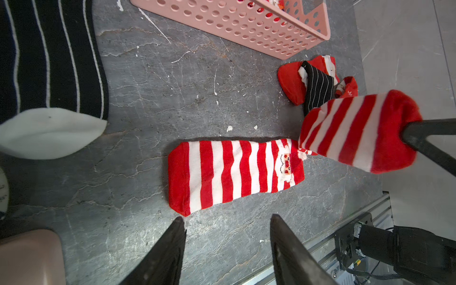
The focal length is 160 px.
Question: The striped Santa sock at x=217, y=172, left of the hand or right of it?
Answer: left

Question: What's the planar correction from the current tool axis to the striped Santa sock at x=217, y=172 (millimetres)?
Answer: 12mm to the left, then 43mm down

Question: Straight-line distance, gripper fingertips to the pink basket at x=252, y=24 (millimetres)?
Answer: 228mm

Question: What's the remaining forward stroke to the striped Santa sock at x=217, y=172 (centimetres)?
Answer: 10.0cm

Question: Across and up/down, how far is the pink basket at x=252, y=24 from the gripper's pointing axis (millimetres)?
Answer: 34mm to the right, then 117mm up

